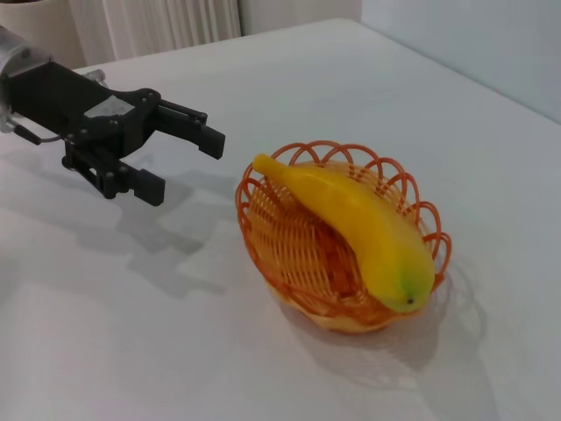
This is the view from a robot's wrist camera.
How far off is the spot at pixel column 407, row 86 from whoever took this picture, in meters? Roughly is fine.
Approx. 0.59 m.
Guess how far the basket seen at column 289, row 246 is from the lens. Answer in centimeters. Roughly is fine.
Approx. 37 cm.
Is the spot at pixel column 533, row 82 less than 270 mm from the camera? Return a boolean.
False
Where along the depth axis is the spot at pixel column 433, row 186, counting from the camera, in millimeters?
Approx. 433 mm.
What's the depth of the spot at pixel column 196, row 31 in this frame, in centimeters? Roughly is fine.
Approx. 138 cm.
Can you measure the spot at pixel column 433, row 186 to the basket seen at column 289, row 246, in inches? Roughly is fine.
Approx. 6 in.
